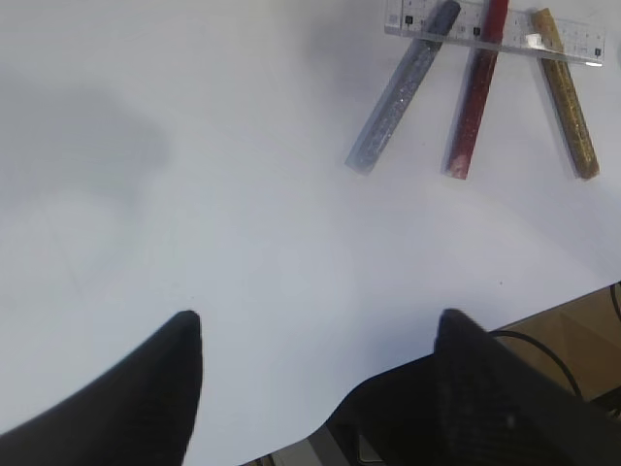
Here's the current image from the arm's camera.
- Range to the ruler at column 583, row 39?
[A] 62.9cm
[B] 35.1cm
- [B] 35.1cm
- To aim at the ruler at column 583, row 39, where should the TCP go, across and up or down?
[A] 19.5cm to the left / 6.8cm up
[B] 19.5cm to the left / 6.8cm down
[C] 19.5cm to the right / 6.8cm up
[D] 19.5cm to the right / 6.8cm down
- [C] 19.5cm to the right / 6.8cm up
